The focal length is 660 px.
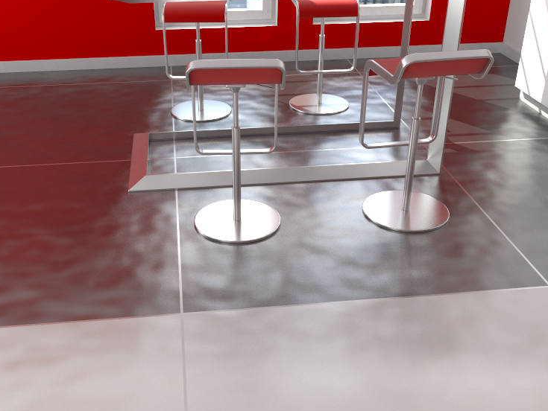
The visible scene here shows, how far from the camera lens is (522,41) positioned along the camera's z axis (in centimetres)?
554

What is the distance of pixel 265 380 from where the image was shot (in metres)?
2.24

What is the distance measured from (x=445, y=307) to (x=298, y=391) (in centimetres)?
75

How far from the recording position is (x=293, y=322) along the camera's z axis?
8.25 feet

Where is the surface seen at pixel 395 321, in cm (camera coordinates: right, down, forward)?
(46, 44, 253)

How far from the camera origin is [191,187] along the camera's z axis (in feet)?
11.4

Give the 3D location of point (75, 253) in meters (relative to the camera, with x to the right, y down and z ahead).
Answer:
(-0.89, 0.21, 2.91)

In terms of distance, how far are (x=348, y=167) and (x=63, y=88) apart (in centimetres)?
249

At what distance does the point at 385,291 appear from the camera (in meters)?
2.70

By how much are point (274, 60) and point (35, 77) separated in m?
3.26

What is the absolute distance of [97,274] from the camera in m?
2.77

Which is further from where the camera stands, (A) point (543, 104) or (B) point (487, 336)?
(A) point (543, 104)

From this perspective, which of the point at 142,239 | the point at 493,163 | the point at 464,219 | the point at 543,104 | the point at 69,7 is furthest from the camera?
the point at 69,7

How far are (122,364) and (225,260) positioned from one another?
0.74m

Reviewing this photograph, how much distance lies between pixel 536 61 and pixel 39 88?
11.6 feet

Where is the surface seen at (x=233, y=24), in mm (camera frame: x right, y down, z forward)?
(-338, -1520, 5527)

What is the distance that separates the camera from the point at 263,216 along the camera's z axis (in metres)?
3.21

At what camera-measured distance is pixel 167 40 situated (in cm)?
540

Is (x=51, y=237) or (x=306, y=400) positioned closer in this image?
(x=306, y=400)

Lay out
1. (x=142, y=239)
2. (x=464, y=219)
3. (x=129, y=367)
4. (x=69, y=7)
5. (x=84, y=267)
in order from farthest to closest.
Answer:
(x=69, y=7)
(x=464, y=219)
(x=142, y=239)
(x=84, y=267)
(x=129, y=367)

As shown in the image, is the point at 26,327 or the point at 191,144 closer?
the point at 26,327

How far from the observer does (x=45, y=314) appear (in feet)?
8.28

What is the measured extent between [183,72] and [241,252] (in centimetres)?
277
